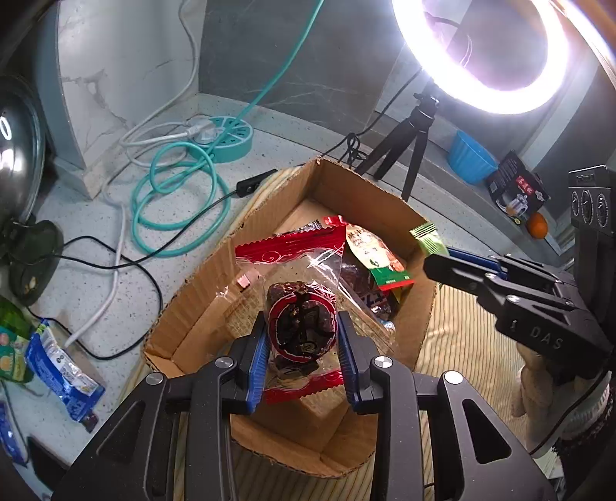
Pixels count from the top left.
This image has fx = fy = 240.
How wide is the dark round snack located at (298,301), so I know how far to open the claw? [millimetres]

30

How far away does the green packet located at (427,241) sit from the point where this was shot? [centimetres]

15.1

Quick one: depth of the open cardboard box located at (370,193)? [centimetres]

25.2

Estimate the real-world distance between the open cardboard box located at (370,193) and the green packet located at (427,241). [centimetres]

11.8

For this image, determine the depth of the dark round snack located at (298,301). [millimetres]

98

